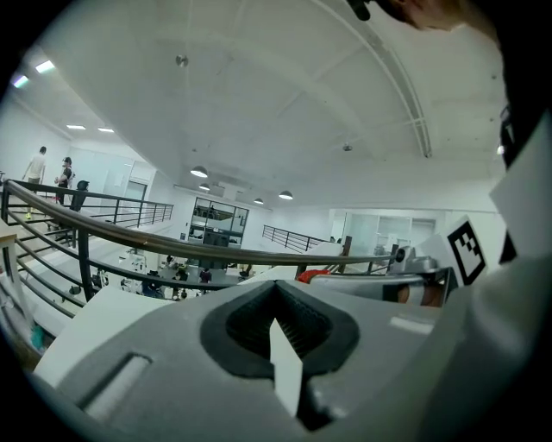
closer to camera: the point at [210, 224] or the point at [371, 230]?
The point at [371, 230]
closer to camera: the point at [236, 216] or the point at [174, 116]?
The point at [174, 116]
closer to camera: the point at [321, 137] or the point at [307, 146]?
The point at [321, 137]
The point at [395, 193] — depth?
2.80 metres
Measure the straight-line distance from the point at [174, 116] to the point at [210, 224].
6.21 metres
